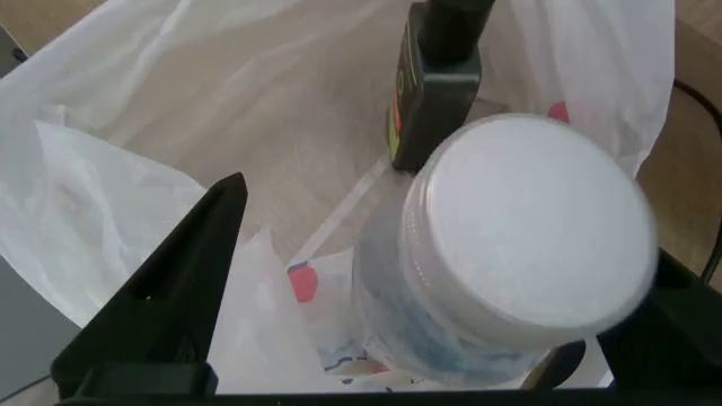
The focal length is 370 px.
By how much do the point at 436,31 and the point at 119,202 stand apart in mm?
175

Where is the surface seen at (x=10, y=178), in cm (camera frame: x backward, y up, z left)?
(-16.0, 0.9, 15.4)

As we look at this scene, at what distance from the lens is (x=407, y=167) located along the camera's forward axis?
274mm

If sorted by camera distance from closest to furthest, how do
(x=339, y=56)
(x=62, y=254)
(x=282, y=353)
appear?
(x=62, y=254) < (x=282, y=353) < (x=339, y=56)

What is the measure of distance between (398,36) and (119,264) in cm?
25.9

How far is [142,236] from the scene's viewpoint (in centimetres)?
17.0

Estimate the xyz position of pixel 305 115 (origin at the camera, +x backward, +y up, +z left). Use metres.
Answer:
(-0.291, 0.067, 0.043)

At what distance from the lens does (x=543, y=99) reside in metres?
0.237

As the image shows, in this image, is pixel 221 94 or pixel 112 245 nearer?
pixel 112 245

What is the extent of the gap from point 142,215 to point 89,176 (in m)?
0.029

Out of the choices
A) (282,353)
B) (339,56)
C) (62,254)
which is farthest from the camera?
(339,56)

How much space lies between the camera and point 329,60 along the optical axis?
0.295m

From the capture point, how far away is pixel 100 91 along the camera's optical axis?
0.185 m

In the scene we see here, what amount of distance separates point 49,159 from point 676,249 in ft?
1.269

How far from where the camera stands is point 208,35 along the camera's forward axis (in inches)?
8.56

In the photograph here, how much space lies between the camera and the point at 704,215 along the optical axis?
27.0cm

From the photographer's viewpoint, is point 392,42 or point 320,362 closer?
point 320,362

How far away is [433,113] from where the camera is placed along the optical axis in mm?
213

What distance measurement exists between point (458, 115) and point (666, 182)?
192 mm

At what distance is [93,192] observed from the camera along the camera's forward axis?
0.548 ft

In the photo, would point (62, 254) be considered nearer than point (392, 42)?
Yes

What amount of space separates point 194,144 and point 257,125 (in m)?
0.048

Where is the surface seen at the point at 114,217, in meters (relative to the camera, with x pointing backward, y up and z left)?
(-0.167, -0.008, 0.112)
